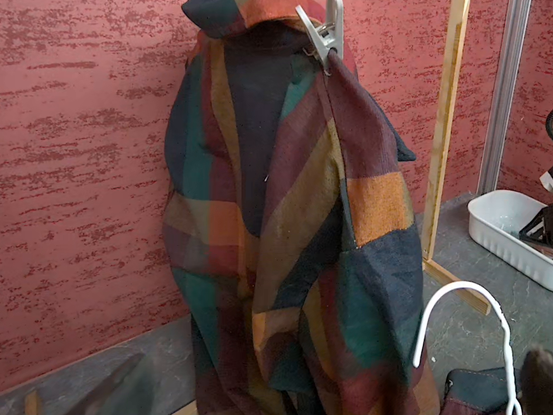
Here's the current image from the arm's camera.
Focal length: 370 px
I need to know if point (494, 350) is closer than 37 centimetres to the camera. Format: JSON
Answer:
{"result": false}
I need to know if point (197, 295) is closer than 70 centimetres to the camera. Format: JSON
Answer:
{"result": true}
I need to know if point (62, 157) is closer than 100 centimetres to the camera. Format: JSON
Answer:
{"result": true}
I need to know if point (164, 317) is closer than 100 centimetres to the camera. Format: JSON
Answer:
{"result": true}
